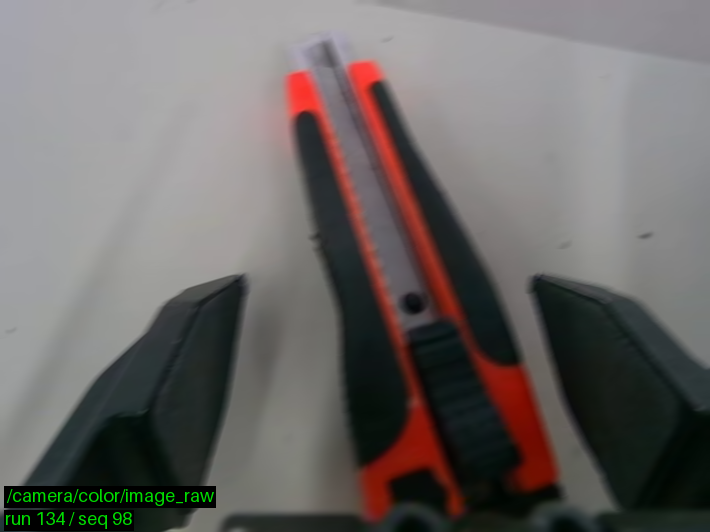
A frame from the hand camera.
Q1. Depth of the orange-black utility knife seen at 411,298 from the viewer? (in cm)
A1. The image puts the orange-black utility knife seen at 411,298 at a depth of 9.6 cm.

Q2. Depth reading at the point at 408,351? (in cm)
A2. Along the camera's viewing axis, the point at 408,351 is 8.5 cm out.

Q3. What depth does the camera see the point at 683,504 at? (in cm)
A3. From the lens, the point at 683,504 is about 6.0 cm away.

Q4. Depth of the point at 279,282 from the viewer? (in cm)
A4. The distance between the camera and the point at 279,282 comes out to 11.1 cm.

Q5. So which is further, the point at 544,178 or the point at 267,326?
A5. Of the point at 544,178 and the point at 267,326, the more remote from the camera is the point at 544,178.

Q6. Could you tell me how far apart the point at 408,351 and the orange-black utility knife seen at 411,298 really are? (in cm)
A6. In the real scene, the point at 408,351 and the orange-black utility knife seen at 411,298 are separated by 1.5 cm, point to point.

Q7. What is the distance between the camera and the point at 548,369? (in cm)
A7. In camera coordinates, the point at 548,369 has a depth of 10.1 cm.

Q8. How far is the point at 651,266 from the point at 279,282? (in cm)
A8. The real-world distance between the point at 651,266 and the point at 279,282 is approximately 10.1 cm.

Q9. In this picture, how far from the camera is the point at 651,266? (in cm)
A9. The point at 651,266 has a depth from the camera of 11.8 cm.

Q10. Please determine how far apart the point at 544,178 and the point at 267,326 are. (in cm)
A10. Straight-line distance, the point at 544,178 to the point at 267,326: 9.1 cm.

